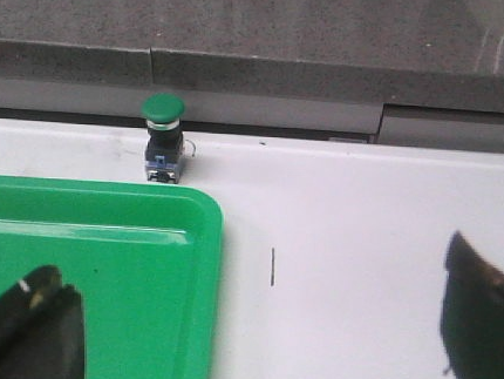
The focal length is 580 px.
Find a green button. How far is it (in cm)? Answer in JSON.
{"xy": [162, 108], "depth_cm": 49.4}
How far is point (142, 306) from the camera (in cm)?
42.2
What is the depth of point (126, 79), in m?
0.55
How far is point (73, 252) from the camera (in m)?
0.46
